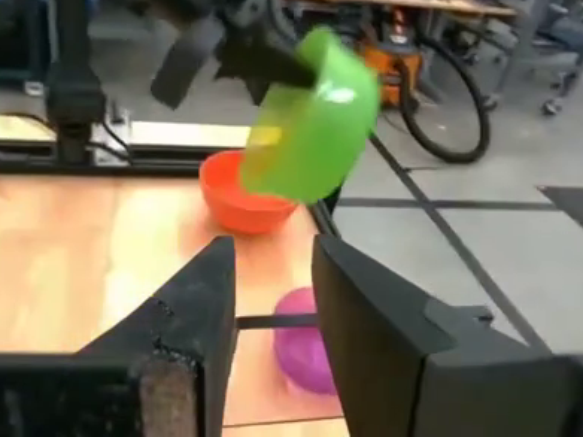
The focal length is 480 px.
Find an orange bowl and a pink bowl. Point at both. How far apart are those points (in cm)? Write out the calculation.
Orange bowl: at (249, 214), depth ≈ 62.8 cm
Pink bowl: at (300, 348), depth ≈ 50.6 cm
Offset in the image plane ≈ 13.9 cm
Depth offset = 62.8 - 50.6 = 12.2 cm
Distance = sqrt(offset in the image plane^2 + depth offset^2) = sqrt(13.9^2 + 12.2^2) = 18.5 cm
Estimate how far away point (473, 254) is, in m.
2.036
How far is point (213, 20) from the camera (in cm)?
29.9
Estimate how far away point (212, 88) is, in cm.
312.3
